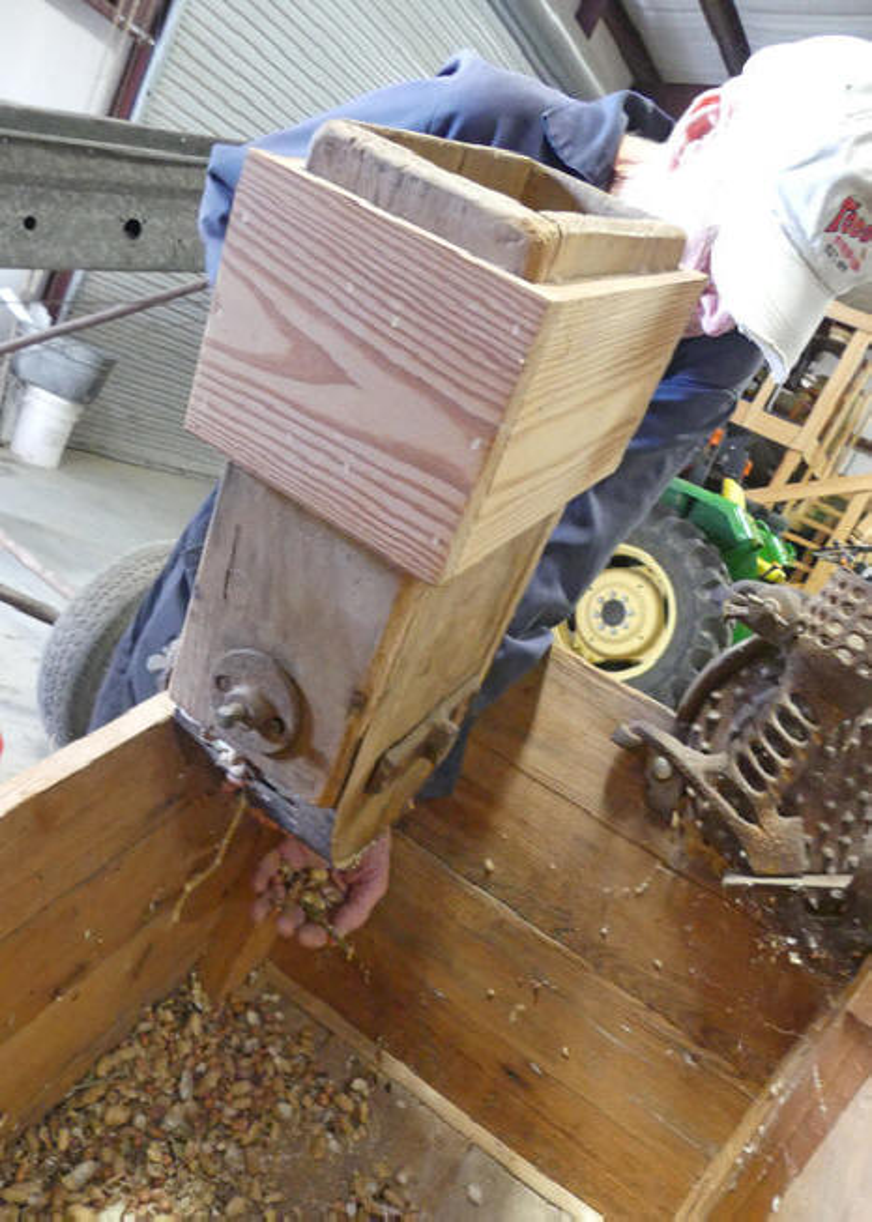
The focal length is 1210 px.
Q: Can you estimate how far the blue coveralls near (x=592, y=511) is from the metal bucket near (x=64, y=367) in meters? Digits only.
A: 2.31
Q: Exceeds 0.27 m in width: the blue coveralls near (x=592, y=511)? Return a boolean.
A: True
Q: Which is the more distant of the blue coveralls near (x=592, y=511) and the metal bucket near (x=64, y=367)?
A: metal bucket
